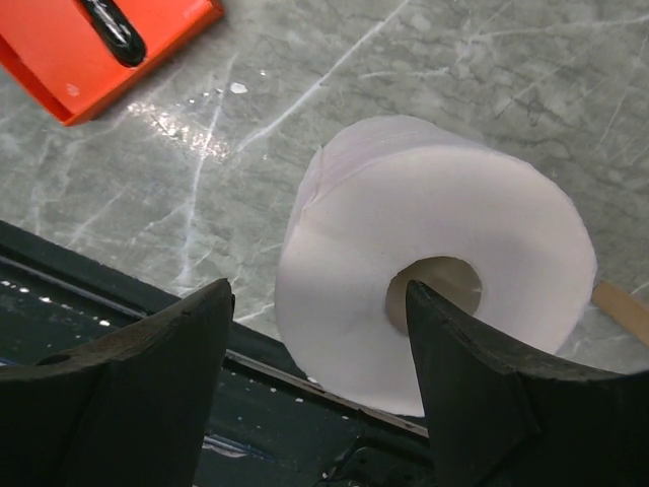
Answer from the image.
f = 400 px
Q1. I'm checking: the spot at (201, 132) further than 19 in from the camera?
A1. nope

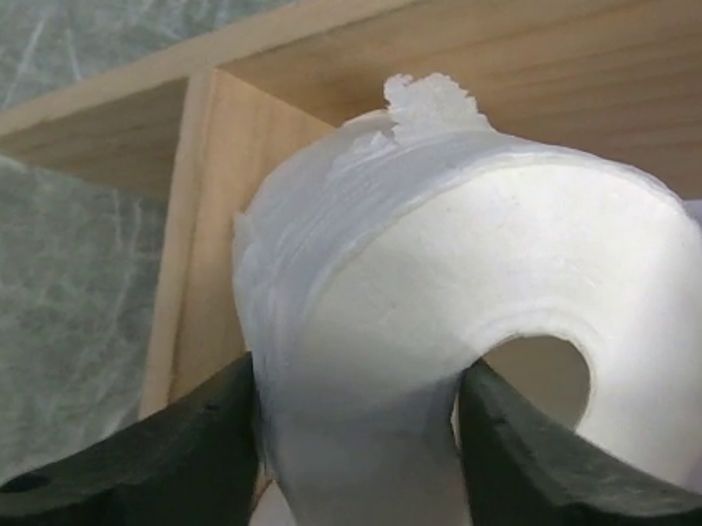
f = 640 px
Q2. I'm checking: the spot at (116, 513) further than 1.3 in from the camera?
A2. yep

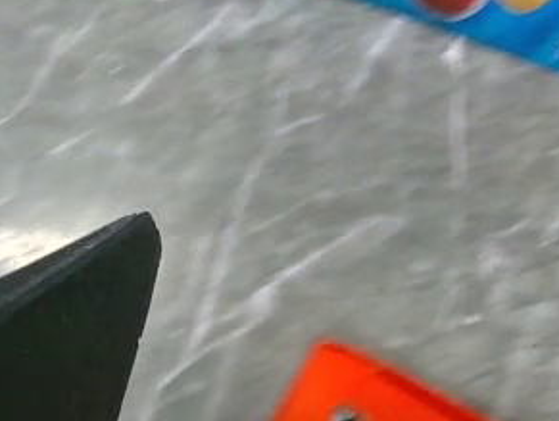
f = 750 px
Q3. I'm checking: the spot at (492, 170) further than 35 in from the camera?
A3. nope

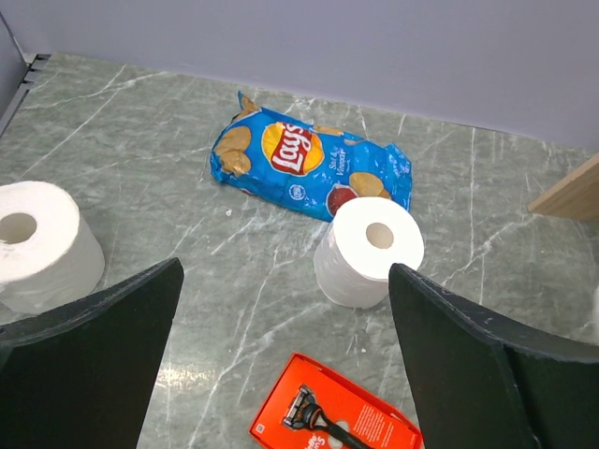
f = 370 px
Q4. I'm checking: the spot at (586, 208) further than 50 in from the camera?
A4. nope

